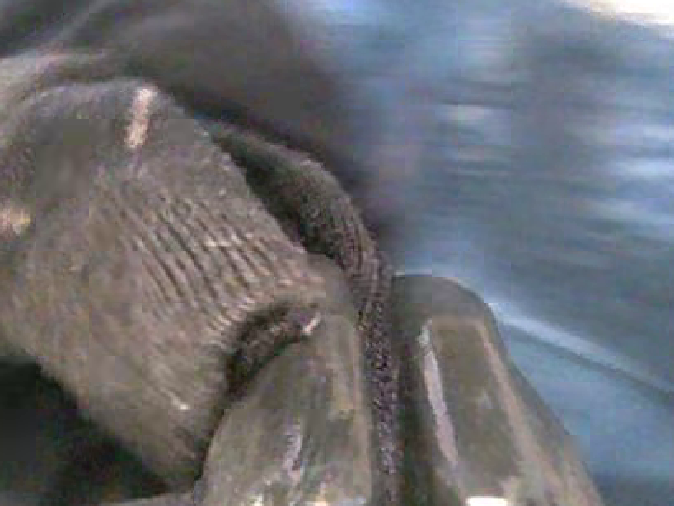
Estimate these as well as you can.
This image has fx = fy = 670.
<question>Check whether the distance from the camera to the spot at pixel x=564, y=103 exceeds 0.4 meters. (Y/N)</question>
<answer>N.</answer>
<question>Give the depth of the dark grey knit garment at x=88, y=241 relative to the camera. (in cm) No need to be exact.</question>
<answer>7 centimeters.</answer>
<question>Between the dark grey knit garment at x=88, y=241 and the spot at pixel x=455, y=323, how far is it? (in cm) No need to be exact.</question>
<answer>4 centimeters.</answer>
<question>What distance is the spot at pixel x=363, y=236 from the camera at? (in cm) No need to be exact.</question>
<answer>8 centimeters.</answer>
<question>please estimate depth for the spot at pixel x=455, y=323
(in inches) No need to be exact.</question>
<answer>3 inches.</answer>
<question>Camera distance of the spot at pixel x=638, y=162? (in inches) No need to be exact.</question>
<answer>13 inches.</answer>
